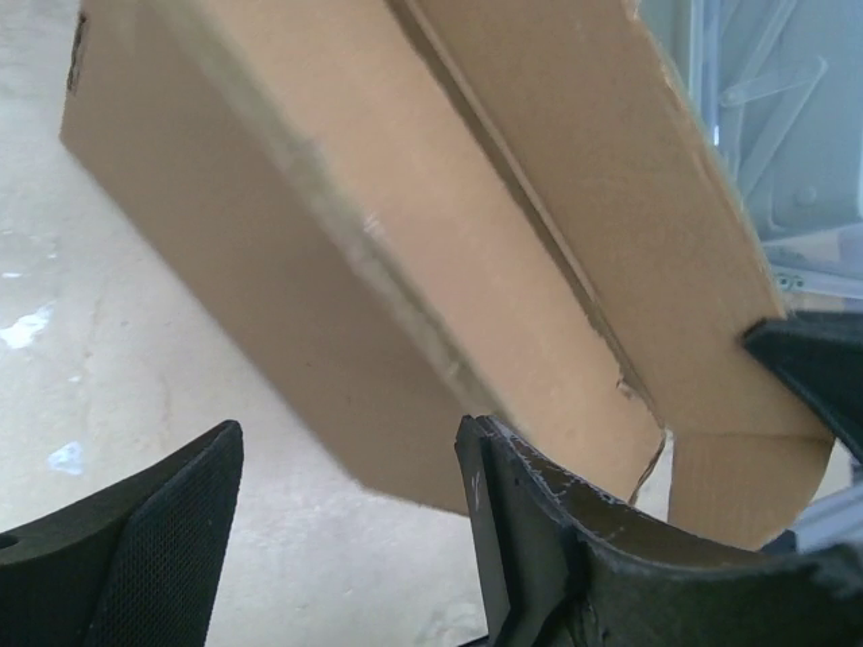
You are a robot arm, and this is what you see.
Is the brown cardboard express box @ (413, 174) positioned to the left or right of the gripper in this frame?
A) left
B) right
B) right
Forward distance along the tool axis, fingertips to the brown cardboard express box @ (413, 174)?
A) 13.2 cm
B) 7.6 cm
B) 7.6 cm
